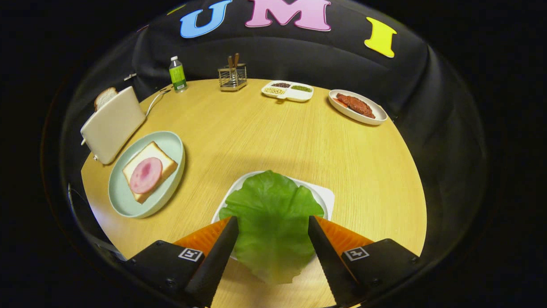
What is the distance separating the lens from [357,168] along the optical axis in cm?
23.4

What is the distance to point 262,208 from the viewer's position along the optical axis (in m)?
0.156

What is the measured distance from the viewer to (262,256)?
11.5cm

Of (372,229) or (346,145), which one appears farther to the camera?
(346,145)

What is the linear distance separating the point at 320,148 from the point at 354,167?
77 mm

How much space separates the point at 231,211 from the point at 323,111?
0.362 m

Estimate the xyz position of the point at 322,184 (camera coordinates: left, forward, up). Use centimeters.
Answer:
(-7.4, 21.0, -5.2)

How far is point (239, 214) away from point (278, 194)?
0.054 m

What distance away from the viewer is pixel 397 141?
30.6cm

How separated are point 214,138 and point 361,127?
361 millimetres

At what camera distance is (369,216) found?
16.7 centimetres

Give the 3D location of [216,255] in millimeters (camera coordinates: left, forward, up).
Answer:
(40, 70, -77)

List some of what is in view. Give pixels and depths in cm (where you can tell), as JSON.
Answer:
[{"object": "cream toaster", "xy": [111, 125]}, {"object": "pale green plate", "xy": [121, 196]}, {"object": "large green lettuce leaf", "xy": [269, 196], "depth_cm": 16.6}, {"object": "green bottle", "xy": [177, 74], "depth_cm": 43.0}, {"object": "wire utensil rack", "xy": [232, 76]}, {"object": "round pink ham slice", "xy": [146, 175]}]

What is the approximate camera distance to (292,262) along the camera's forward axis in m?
0.111

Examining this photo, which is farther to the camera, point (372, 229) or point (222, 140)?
point (222, 140)

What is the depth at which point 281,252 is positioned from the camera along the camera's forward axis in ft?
0.389

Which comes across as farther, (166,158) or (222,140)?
(222,140)

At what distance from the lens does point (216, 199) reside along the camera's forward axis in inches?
7.32
